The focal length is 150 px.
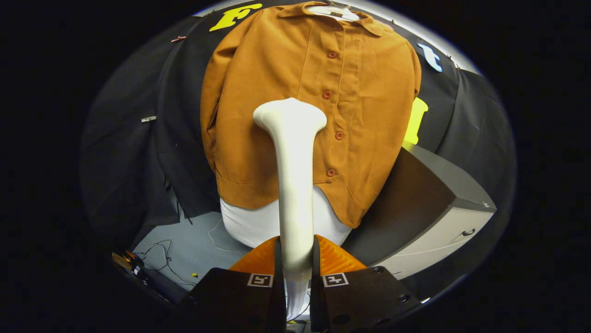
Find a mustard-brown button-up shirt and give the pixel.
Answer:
[295,83]

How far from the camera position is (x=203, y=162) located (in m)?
0.756

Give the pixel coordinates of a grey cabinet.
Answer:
[438,203]

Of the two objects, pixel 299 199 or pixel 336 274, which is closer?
pixel 336 274

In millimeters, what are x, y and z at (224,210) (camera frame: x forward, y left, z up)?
(349, 193, -113)

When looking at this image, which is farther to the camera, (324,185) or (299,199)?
(324,185)

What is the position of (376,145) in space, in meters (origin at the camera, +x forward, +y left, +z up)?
(0.252, -0.146, 0.059)

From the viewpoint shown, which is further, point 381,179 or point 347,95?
point 381,179

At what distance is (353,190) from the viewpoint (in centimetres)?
29.3

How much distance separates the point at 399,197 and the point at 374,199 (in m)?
0.079

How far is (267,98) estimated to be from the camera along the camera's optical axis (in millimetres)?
230

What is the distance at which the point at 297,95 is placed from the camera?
0.229 meters

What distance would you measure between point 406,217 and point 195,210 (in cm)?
136.0

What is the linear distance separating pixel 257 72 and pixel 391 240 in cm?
43.3

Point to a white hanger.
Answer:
(333,11)

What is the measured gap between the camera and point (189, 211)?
1.034m

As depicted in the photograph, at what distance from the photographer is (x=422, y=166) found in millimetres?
176

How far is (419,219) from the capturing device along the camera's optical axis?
163mm

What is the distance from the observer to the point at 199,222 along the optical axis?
113.2cm

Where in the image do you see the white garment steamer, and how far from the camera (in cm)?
(293, 185), 12.7 cm

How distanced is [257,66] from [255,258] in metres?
0.308
